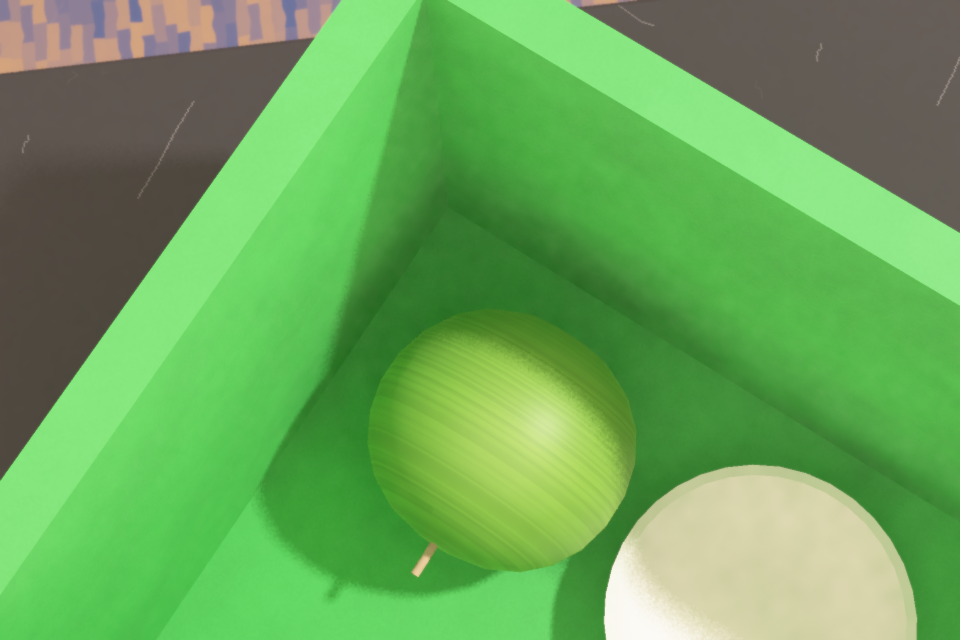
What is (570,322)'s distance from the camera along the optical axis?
53.1 cm

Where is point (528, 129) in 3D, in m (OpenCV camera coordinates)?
(0.012, -0.048, 0.424)

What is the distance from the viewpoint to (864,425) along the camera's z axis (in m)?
0.483

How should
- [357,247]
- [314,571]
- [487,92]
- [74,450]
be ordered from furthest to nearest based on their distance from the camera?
[314,571]
[357,247]
[487,92]
[74,450]

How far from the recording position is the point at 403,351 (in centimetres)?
47.7

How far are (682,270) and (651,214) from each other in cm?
3.2

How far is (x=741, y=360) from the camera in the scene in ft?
1.634

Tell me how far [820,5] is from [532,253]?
130mm

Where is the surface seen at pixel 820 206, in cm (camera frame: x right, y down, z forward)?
(7.3, -2.4, 36.5)

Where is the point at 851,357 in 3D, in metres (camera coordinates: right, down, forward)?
(0.095, 0.010, 0.434)

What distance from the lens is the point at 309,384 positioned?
50.2cm

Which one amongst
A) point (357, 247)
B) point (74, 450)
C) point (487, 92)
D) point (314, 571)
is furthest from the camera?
point (314, 571)

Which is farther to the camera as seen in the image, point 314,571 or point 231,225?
point 314,571

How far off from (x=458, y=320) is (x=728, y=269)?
0.083 m

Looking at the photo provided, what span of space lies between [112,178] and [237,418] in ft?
0.445

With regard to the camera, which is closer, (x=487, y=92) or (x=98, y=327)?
(x=487, y=92)

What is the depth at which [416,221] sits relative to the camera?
50.9 centimetres

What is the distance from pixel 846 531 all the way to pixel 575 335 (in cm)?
10.2

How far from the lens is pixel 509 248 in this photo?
537 millimetres

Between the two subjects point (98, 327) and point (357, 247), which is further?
point (98, 327)

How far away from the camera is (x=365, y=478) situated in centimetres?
52.1

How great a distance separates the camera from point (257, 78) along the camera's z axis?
1.819 ft

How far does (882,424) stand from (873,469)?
2.03 inches
